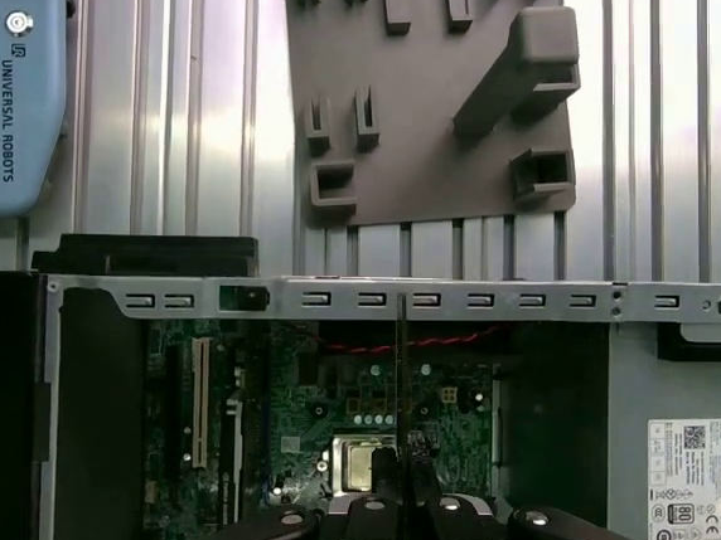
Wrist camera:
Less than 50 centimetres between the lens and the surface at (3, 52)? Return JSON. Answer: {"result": true}
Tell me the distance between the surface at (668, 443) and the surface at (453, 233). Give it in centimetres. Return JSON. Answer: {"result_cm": 20.4}
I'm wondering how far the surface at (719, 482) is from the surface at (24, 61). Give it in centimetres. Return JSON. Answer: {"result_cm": 45.6}
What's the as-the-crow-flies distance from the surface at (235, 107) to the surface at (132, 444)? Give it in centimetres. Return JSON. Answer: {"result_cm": 24.5}
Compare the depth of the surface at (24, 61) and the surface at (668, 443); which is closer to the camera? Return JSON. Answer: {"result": "surface at (668, 443)"}
